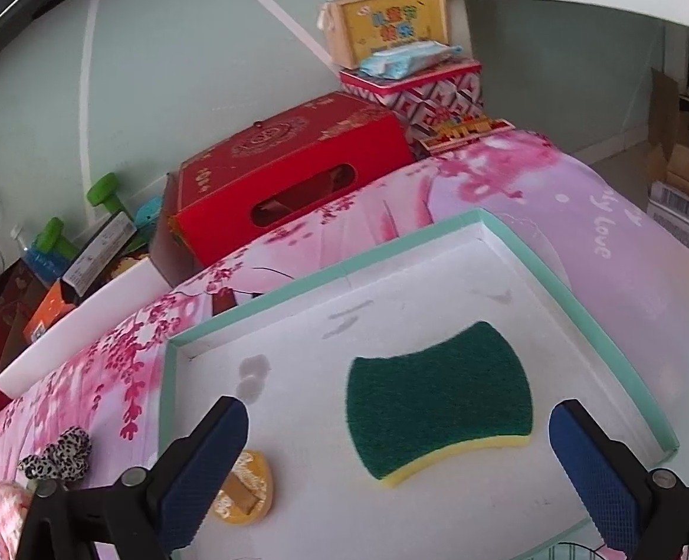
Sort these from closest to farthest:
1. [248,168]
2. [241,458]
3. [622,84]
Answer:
[241,458] → [248,168] → [622,84]

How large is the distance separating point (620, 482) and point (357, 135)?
0.485 meters

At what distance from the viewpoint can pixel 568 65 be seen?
78.0cm

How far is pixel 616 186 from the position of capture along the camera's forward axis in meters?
0.938

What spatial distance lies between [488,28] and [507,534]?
93.9 centimetres

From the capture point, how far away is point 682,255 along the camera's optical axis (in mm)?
209

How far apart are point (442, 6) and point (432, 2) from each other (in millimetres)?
21

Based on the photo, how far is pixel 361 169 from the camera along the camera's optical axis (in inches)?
19.21

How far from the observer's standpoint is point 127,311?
1.353 feet

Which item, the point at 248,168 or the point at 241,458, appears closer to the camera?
the point at 241,458

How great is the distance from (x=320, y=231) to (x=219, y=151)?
0.330 meters

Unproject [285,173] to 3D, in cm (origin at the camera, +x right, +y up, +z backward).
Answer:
(-8.1, 14.0, -46.3)

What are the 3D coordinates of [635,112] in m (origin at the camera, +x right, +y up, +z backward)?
(1.105, 0.687, -0.967)

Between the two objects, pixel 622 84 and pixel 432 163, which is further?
pixel 622 84

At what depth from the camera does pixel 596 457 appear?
65 millimetres

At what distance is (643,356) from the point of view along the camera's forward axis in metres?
0.172

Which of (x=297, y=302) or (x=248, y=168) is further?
(x=248, y=168)

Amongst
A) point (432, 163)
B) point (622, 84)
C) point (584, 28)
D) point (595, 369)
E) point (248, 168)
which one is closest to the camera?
point (595, 369)

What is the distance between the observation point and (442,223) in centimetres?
28.3

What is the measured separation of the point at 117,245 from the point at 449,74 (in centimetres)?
58.7

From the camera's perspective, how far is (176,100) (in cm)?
56.5

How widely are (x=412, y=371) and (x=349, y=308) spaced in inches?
3.98

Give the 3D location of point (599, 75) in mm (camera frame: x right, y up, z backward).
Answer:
(795, 690, -826)
